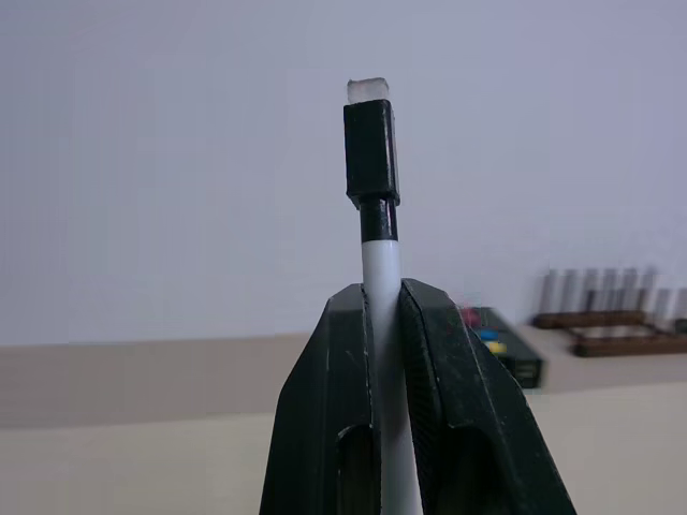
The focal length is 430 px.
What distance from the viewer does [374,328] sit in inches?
3.62

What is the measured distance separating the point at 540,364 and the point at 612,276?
0.31 metres

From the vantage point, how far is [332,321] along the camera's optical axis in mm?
78

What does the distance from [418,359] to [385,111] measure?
0.06 m

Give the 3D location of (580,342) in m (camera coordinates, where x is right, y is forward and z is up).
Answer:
(0.341, 0.611, -0.124)

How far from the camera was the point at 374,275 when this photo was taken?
0.10 m

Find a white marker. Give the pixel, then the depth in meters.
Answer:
(371, 149), 0.101 meters

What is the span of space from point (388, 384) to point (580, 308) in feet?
2.46

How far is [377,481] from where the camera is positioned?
0.06 metres

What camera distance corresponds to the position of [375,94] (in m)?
0.11

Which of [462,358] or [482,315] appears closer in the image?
[462,358]

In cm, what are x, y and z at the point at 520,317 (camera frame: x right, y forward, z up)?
(29.7, 71.8, -10.1)

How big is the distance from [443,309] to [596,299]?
2.522ft

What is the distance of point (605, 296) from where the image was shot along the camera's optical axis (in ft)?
2.37

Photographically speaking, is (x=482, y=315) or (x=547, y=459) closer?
(x=547, y=459)

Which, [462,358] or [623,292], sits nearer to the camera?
[462,358]

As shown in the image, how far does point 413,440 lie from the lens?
0.07 metres

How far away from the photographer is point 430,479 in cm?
6.3
